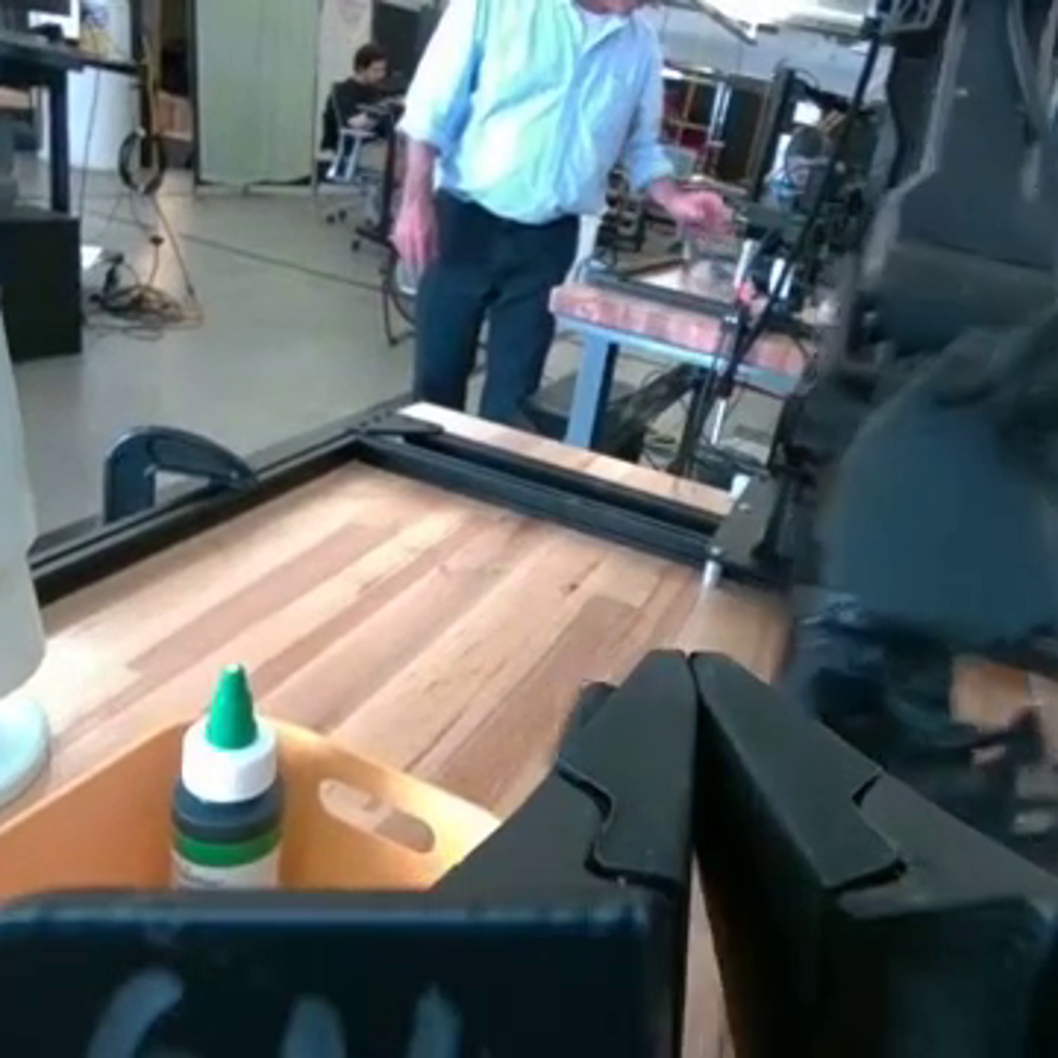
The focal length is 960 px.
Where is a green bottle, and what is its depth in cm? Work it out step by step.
Location: (230, 794)
Endpoints: (180, 775), (277, 775)
Apparent size = 277 - 180 = 97 px
Physical size: about 2.8 cm
Distance = focal length * physical size / apparent size = 960 * 2.8 / 97 = 27.7 cm
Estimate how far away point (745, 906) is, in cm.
7.9
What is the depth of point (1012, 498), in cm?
23.4
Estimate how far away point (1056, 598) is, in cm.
23.0
